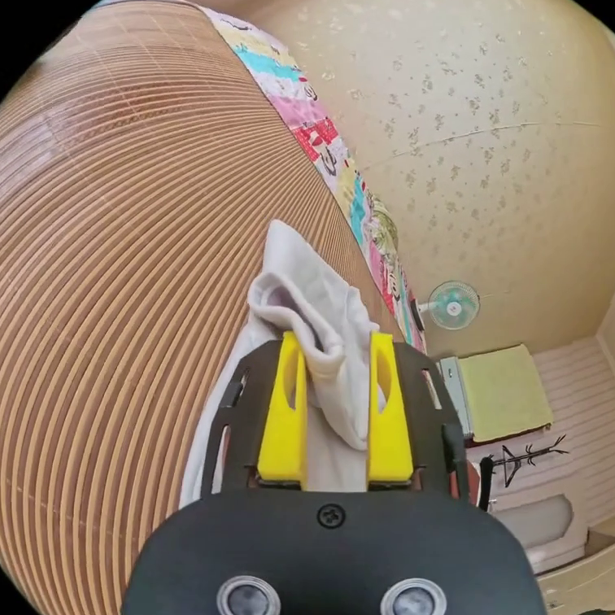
the spot at (431, 158) distance from lens (centimeters): 108
the spot at (444, 362) depth estimate (centimeters): 230
camera-to-spot at (454, 218) distance (centimeters): 131
closer to camera (the spot at (521, 473) vs the spot at (448, 176)): spot at (448, 176)
estimated 3D distance, the spot at (444, 362) to the spot at (448, 176) (centimeters): 201
the spot at (411, 150) camera range (centimeters): 109
depth to the spot at (351, 265) (centimeters): 63
straight-line distance the spot at (431, 158) to the spot at (351, 265) (centimeters): 108
